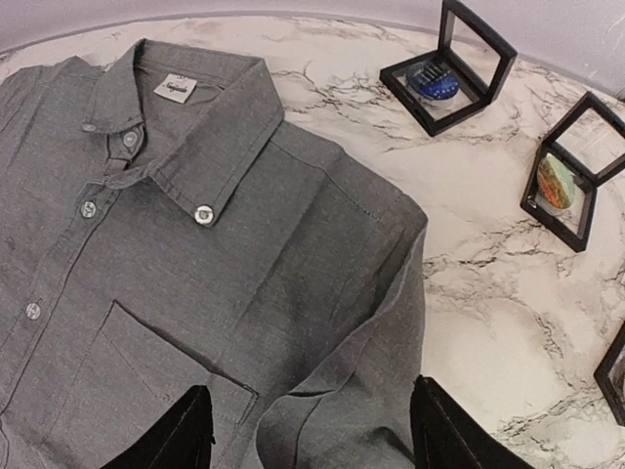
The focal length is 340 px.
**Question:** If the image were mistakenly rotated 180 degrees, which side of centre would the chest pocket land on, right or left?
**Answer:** right

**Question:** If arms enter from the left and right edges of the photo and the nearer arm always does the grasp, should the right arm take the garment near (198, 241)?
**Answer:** no

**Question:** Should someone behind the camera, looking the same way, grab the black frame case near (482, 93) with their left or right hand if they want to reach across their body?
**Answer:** left

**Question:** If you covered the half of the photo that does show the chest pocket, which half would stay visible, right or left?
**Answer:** right

